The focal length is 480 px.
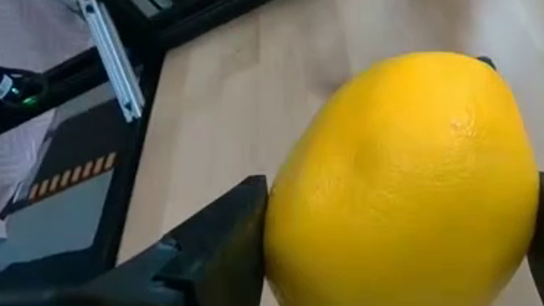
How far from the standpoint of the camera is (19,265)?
491mm

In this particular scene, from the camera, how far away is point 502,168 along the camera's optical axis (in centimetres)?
7.1

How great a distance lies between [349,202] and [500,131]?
0.089ft

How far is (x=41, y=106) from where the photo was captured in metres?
0.692

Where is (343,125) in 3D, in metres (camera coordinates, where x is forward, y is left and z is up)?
(0.079, -0.012, 0.005)

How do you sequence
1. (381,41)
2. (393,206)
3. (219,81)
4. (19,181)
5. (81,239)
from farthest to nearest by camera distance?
(19,181)
(219,81)
(81,239)
(381,41)
(393,206)

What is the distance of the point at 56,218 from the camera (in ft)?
1.662

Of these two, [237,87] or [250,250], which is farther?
[237,87]

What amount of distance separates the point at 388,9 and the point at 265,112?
151 millimetres

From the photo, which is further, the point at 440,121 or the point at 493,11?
the point at 493,11

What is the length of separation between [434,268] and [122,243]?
401 mm

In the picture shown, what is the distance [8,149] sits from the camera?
8.473 feet

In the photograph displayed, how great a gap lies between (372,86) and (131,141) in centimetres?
46.9

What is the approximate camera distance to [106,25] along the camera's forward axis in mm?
558

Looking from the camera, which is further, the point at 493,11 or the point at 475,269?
the point at 493,11

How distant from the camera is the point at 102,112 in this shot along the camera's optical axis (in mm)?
599

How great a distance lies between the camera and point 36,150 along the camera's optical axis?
8.777 feet

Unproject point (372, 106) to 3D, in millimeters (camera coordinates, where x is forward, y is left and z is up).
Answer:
(77, -17, 8)

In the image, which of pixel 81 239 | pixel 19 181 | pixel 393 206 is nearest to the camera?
pixel 393 206

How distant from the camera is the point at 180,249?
75mm

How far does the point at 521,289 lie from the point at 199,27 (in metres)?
0.475

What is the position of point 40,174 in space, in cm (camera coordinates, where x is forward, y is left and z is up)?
(239.4, 104.9, -9.2)
